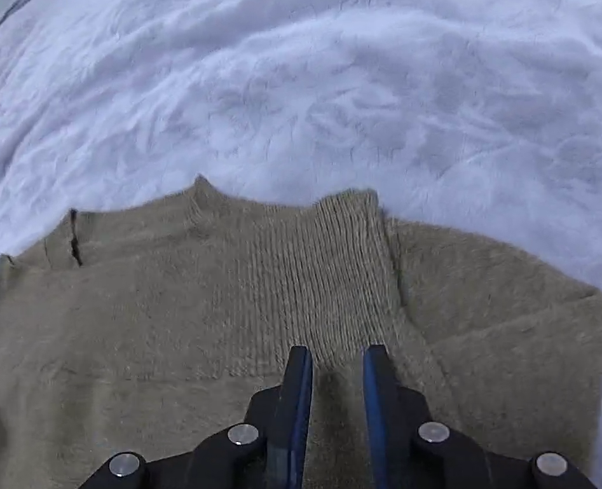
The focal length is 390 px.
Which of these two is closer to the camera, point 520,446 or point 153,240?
point 520,446

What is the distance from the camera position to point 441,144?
16.0cm

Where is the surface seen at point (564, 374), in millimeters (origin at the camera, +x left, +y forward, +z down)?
(-87, 103, 43)

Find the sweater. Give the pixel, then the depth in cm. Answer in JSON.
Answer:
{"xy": [231, 335], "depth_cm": 14.3}

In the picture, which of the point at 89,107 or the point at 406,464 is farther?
the point at 89,107

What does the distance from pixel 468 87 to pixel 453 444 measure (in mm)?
157

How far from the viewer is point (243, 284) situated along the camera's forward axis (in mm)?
151

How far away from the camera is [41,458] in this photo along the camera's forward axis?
0.152 meters

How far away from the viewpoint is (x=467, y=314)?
0.122 metres

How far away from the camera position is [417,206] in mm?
155

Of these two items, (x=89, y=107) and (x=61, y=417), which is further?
(x=89, y=107)

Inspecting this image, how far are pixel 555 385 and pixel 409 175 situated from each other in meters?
0.103

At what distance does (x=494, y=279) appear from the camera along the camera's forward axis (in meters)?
0.125

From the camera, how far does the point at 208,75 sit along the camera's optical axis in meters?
0.224

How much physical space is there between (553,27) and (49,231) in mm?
328

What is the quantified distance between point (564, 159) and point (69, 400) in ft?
0.851

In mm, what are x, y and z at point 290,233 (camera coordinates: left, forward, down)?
(4, 153, -4)

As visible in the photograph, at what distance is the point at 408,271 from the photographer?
0.134 m
